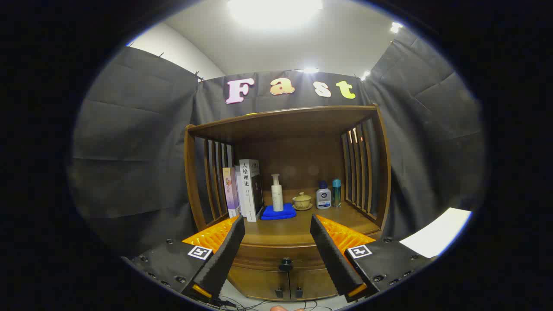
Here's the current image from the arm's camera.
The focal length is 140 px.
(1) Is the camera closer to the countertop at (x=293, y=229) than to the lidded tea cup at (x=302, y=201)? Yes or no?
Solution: yes
